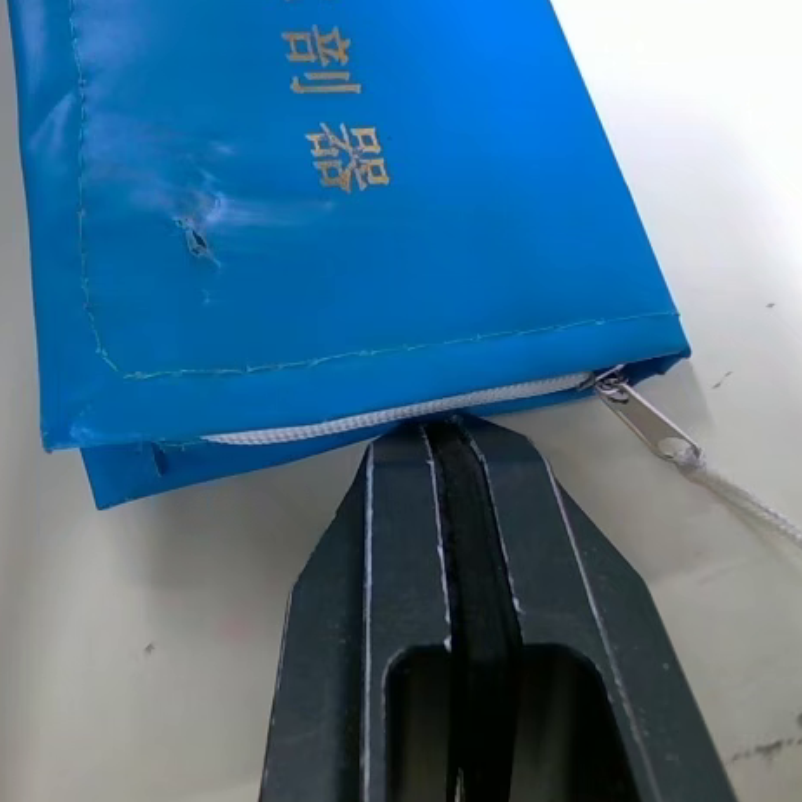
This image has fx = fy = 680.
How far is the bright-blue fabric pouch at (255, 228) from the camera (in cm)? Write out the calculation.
Physical size ~ 8.7 cm
Opposite edges: (31, 246), (630, 200)
Size in pixels = sqrt((630 - 31)**2 + (246 - 200)**2) = 601 px
Depth = focal length * physical size / size in pixels = 680 * 8.7 / 601 = 9.8 cm
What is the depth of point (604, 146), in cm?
10.9
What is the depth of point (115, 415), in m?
0.08
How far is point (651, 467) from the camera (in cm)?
10.4
